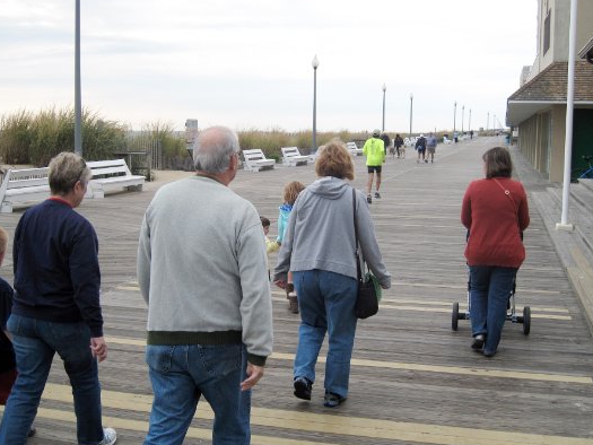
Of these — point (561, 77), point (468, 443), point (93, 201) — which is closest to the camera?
point (468, 443)

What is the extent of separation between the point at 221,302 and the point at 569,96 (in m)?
12.3

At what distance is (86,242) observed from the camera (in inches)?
156

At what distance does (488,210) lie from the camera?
6.42 m

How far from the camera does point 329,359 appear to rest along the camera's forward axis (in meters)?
5.25

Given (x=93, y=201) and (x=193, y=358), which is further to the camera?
(x=93, y=201)

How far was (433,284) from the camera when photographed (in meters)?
9.57

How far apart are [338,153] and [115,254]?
6.87m

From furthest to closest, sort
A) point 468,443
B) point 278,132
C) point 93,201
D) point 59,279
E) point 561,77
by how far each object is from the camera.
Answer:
point 278,132 → point 561,77 → point 93,201 → point 468,443 → point 59,279

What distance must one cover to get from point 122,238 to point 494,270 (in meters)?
8.02

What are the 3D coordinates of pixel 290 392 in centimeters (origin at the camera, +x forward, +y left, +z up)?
(561, 4, -120)

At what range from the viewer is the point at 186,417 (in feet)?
11.1

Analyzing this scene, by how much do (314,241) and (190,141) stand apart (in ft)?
95.2

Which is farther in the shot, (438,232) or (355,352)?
(438,232)

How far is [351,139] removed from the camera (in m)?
70.1

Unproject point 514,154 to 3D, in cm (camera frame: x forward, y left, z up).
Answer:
(5716, -1561, 491)

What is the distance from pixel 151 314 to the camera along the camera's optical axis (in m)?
3.41

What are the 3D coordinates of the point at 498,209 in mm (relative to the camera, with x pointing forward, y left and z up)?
(6389, -1617, 105)

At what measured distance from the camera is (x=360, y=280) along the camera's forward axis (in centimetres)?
518

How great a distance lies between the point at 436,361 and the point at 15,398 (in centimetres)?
345

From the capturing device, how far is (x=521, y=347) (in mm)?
6776

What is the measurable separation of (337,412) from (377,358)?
1.28 m

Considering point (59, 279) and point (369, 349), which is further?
point (369, 349)
